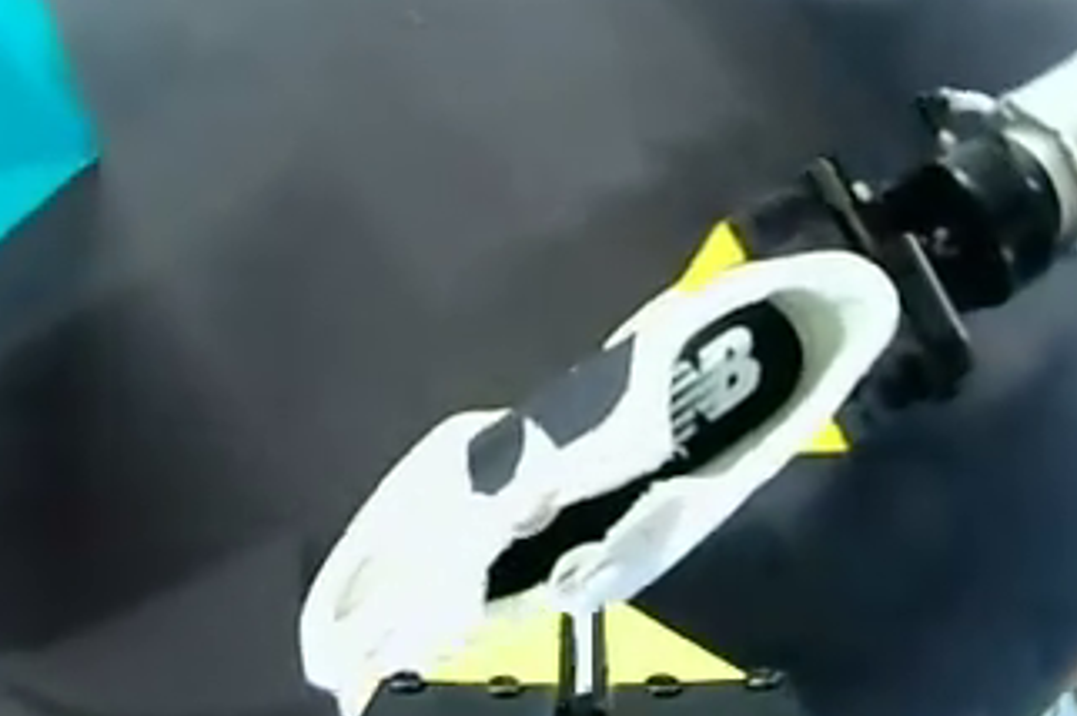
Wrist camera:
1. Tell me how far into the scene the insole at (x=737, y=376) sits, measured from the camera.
32 centimeters
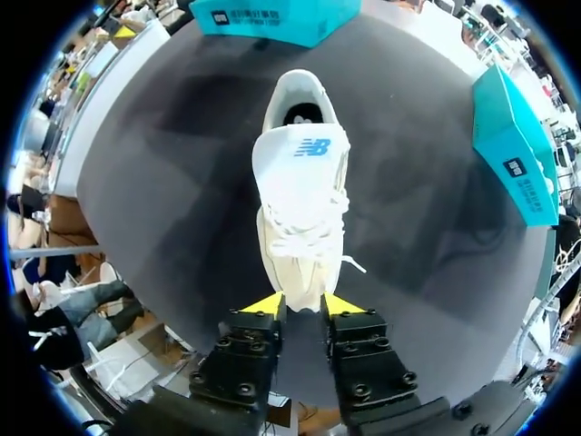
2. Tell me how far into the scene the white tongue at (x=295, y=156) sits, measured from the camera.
13 centimeters
